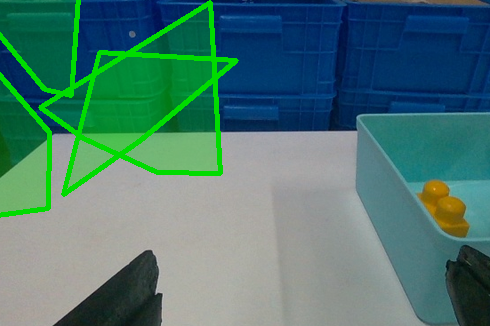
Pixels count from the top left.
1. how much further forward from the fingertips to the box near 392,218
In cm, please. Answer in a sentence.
The forward offset of the box near 392,218 from the gripper's fingertips along the tool axis is 19.5 cm.
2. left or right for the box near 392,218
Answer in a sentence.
For alignment with the box near 392,218, the direction of travel is right.
